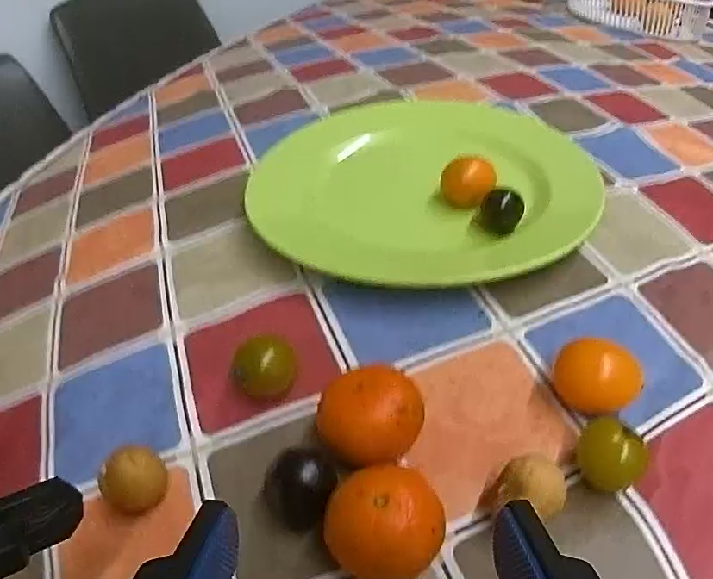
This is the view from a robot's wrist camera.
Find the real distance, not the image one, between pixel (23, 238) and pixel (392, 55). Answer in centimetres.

Approximately 42.7 cm.

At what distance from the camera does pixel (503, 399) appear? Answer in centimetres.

Approximately 21.3 cm.

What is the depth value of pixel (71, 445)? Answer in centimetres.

Approximately 21.8 cm.

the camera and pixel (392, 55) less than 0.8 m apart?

Yes.

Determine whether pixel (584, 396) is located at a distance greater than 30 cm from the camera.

No.

